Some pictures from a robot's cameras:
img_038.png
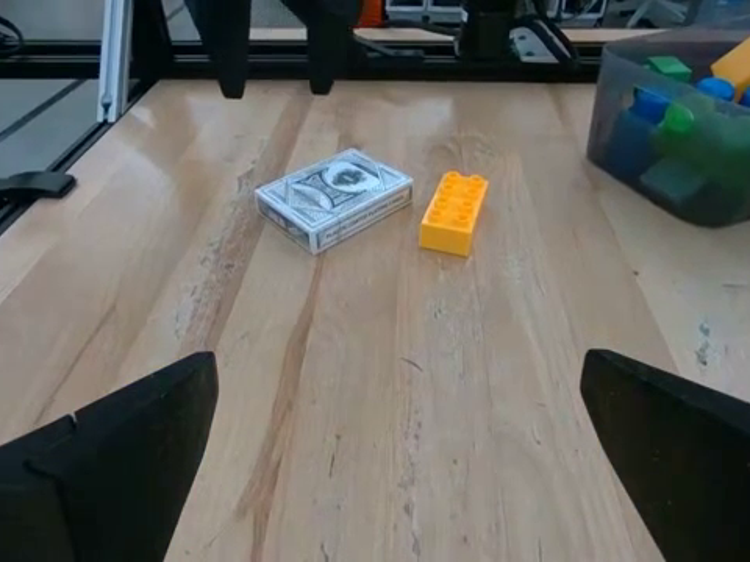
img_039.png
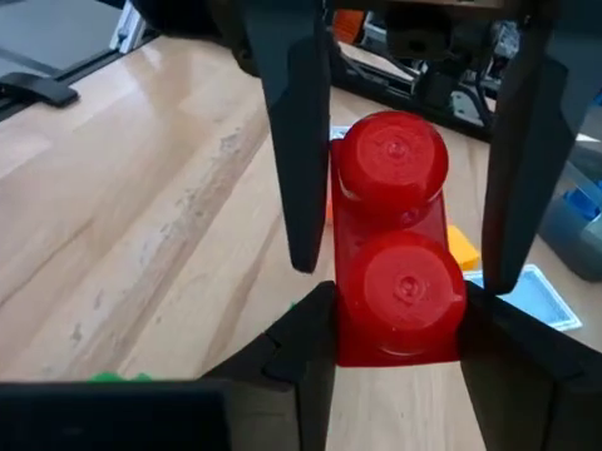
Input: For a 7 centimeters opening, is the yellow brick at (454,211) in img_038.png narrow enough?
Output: Yes
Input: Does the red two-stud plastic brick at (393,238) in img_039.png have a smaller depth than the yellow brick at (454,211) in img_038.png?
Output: Yes
